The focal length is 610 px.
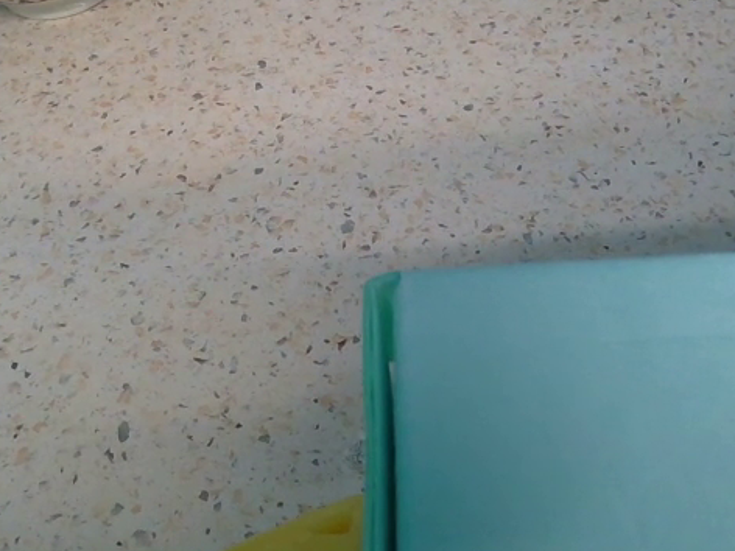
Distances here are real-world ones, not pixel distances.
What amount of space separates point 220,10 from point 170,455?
0.181m

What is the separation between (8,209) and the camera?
207 millimetres

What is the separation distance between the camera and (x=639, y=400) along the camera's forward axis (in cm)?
5.0

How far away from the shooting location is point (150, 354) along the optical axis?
0.565ft

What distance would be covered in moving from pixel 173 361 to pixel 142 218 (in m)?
0.054

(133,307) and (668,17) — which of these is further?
(668,17)

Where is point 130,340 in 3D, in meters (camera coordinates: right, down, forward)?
(-0.067, 0.019, 0.175)

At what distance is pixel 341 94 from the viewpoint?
219 millimetres

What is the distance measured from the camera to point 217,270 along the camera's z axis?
18.5cm

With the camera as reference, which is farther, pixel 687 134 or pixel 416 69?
pixel 416 69

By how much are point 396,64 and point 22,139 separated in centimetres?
13.6

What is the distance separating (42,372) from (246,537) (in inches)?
3.05

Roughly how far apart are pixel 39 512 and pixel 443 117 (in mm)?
166

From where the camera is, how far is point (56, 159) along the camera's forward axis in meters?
0.217

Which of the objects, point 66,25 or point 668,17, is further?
point 66,25

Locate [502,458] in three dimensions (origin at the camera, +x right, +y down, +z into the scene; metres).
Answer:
(0.011, 0.015, 0.049)

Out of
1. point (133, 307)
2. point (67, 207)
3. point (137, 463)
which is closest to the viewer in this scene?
point (137, 463)

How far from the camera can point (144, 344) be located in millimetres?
174

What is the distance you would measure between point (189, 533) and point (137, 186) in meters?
0.115

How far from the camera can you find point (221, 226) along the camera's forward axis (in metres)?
0.194

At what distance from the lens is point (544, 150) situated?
196 millimetres

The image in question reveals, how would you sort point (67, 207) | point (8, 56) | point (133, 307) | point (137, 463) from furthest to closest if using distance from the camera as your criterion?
point (8, 56), point (67, 207), point (133, 307), point (137, 463)

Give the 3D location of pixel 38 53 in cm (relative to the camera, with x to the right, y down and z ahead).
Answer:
(-12.9, -8.7, 24.9)
